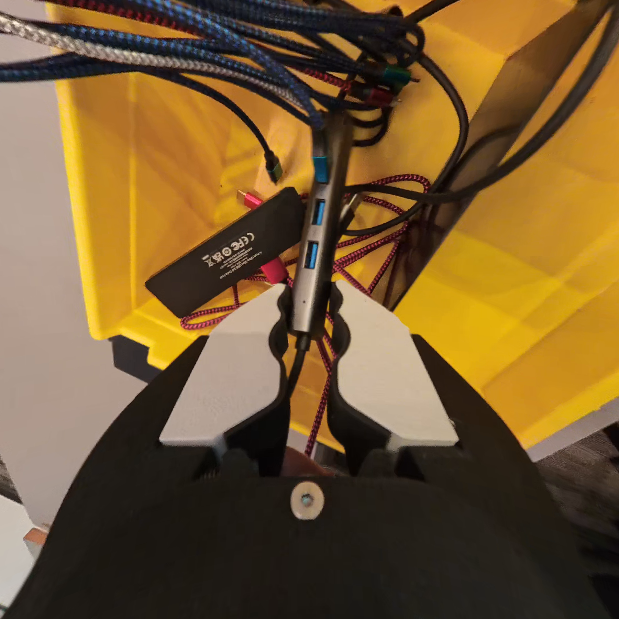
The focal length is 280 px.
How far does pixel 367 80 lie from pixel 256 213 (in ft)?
0.278

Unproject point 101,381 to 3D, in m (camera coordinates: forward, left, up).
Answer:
(0.390, 0.292, -0.101)

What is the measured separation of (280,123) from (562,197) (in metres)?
0.170

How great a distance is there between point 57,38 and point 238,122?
12.5cm

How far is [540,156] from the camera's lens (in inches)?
5.89

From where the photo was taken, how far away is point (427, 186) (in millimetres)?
163

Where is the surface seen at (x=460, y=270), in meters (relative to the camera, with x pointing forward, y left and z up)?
(0.192, -0.105, 0.027)

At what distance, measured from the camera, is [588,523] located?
52.02 inches

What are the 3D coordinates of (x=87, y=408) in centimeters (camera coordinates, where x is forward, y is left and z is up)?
(43.8, 35.0, -15.6)

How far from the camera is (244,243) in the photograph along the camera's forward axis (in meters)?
0.172

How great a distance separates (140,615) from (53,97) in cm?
29.3

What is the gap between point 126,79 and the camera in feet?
0.351

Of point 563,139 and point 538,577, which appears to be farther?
point 563,139

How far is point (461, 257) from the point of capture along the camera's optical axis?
187 millimetres

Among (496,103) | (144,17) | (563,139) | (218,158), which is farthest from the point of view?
(218,158)

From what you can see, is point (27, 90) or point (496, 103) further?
point (27, 90)

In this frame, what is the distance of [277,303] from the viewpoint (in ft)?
0.360

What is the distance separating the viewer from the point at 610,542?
50.28 inches

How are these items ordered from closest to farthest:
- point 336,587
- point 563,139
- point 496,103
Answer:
point 336,587
point 496,103
point 563,139

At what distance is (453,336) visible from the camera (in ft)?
0.720

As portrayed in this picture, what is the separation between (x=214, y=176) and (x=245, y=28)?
117 millimetres

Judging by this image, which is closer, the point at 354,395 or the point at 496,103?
the point at 354,395

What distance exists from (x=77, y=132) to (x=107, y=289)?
0.247 ft
